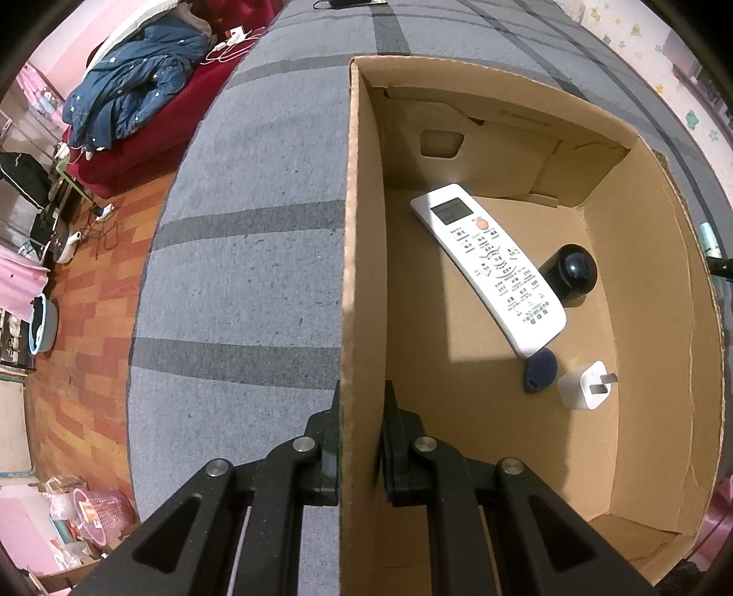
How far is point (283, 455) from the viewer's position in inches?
2.83

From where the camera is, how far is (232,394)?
17.7 cm

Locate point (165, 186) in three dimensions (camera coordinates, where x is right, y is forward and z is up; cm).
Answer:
(-96.3, 102.9, 64.5)

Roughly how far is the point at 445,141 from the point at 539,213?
0.113m

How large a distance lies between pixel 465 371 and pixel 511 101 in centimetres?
17.6

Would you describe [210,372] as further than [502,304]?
Yes

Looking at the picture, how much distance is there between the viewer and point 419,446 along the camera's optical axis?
7.7 centimetres

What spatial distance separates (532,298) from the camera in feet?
0.511

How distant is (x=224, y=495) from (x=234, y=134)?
0.340 meters

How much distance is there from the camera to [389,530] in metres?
0.143

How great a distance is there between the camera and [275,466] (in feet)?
0.221

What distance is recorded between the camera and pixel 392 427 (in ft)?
0.282

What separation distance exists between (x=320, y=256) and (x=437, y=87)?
0.457 ft

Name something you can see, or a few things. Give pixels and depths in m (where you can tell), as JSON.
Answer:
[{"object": "glossy black cap", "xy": [575, 272], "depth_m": 0.147}, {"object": "smooth white plastic remote", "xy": [490, 266], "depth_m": 0.166}, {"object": "box", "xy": [362, 229]}]

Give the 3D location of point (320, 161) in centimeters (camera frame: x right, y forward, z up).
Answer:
(-3.6, 22.2, 13.9)

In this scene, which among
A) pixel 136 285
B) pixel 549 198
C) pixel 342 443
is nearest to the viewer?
pixel 342 443

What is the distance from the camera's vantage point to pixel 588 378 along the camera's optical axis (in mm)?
134

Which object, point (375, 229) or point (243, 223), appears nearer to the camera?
point (375, 229)
